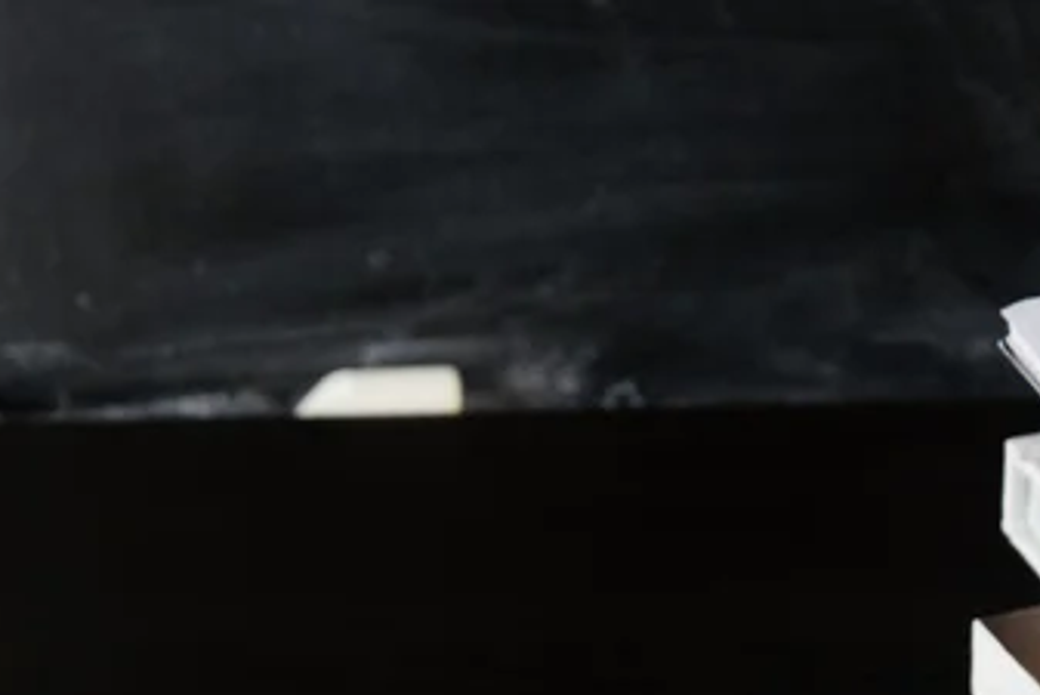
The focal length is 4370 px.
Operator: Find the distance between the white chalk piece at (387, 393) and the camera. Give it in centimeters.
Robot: 95.7 centimeters
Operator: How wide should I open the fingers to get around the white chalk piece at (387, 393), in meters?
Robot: 0.010 meters
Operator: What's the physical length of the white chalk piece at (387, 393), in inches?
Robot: 1.4 inches
